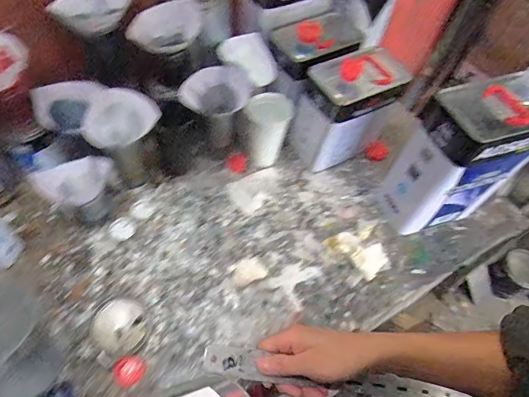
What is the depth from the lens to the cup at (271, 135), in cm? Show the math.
Edge pixels: (267, 92), (267, 167)
True span across the view ≈ 15.1 cm
Apparent span = 167 − 92 = 75 px
Focal length ≈ 390 px
Depth = focal length × true span / apparent span = 390 × 15.1 / 75 = 78.5 cm
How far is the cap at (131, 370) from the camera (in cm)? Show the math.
Edge pixels: (112, 370), (146, 370)
True span across the view ≈ 5.3 cm
Apparent span = 146 − 112 = 34 px
Depth = focal length × true span / apparent span = 390 × 5.3 / 34 = 60.8 cm
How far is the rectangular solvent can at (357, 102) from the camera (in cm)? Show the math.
Edge pixels: (381, 47), (307, 167)
True span across the view ≈ 28.2 cm
Apparent span = √((381 − 307)² + (167 − 47)²) = 141 px
Depth = focal length × true span / apparent span = 390 × 28.2 / 141 = 78.0 cm
